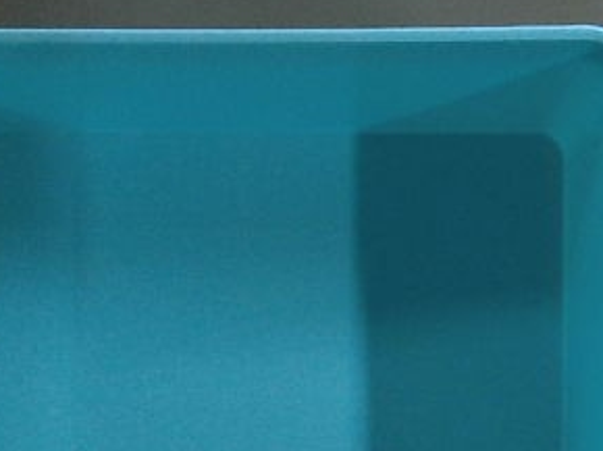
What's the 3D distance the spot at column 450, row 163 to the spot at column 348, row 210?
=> Approximately 42mm.
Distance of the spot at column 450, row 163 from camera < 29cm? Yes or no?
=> No.
